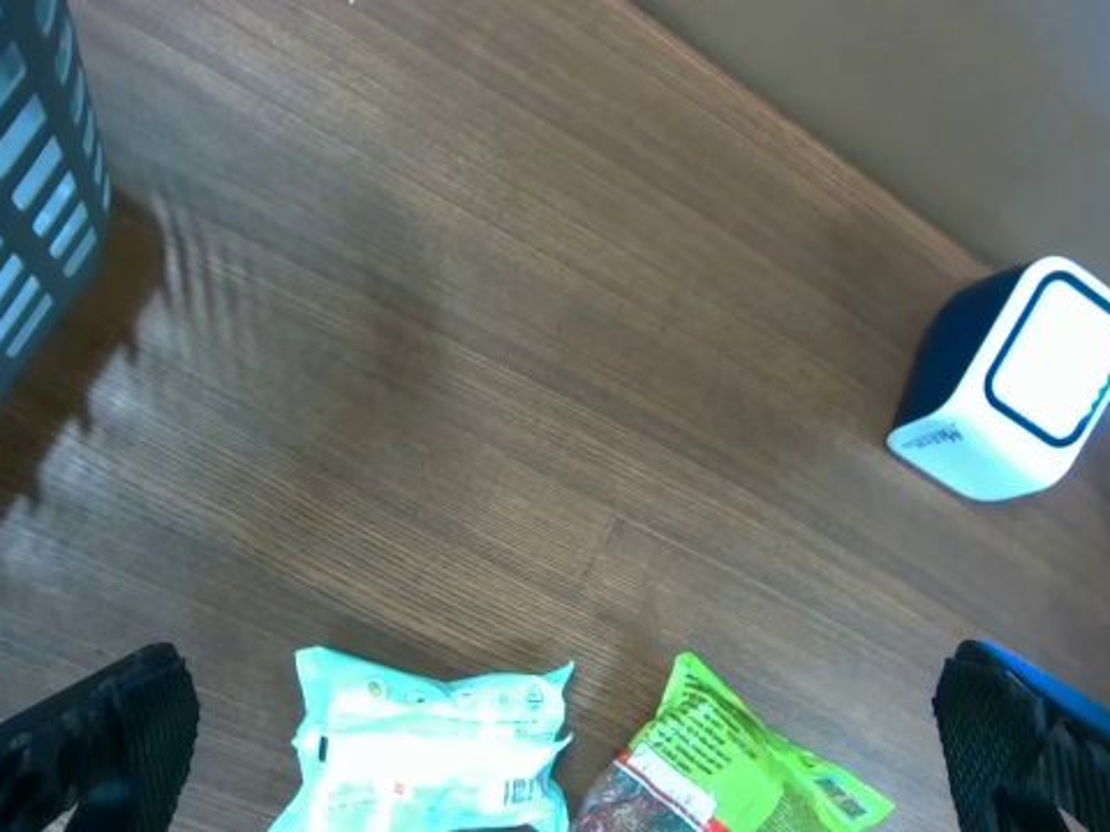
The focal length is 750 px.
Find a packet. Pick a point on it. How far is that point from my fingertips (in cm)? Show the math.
Where the fingertips would meet: pixel (564, 683), depth ≈ 9.5 cm
Packet: pixel (426, 752), depth ≈ 31.2 cm
Forward = object depth - fingertip depth = 31.2 - 9.5 = 21.7 cm
Right of the fingertips ≈ -6.0 cm
Down from the fingertips ≈ 10.5 cm
Straight-line distance = √(forward² + right² + down²) = √(21.7² + (-6.0)² + 10.5²) = 24.8 cm
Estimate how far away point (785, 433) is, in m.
0.435
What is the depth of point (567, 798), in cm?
36.0
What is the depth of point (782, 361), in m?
0.443
